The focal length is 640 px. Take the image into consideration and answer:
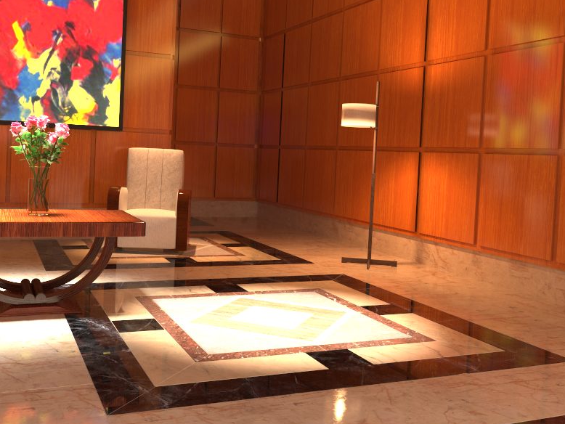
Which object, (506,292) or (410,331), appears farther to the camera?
(506,292)

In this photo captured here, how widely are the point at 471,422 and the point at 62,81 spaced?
5.20 metres

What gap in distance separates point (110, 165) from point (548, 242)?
4.22 meters

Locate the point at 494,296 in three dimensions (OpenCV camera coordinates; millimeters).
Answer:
(1546, 613, 4769)

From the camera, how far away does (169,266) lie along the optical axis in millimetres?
5292

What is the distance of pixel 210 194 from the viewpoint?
30.8ft

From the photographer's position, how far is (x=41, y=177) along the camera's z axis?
148 inches

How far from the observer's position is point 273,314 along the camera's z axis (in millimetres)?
3899

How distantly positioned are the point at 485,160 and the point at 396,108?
1.39 meters

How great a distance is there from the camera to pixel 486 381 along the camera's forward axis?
9.57 ft

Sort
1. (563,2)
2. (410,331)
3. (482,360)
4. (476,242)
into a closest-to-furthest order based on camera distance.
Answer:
(482,360)
(410,331)
(563,2)
(476,242)

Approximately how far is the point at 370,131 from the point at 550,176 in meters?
2.45

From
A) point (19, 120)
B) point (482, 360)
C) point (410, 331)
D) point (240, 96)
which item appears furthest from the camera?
point (240, 96)

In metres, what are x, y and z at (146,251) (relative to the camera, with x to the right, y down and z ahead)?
(-1.27, 0.37, 6.01)

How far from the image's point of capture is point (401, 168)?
6.30 meters

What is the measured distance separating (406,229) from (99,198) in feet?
10.2

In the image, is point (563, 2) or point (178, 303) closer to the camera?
point (178, 303)

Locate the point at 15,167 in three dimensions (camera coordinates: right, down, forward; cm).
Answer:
(-261, -44, 623)

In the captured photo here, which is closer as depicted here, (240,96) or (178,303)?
(178,303)

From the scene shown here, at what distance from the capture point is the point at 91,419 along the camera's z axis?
229 cm

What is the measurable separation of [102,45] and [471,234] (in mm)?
3993

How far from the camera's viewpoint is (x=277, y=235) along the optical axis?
25.2ft

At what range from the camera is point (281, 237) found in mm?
7553
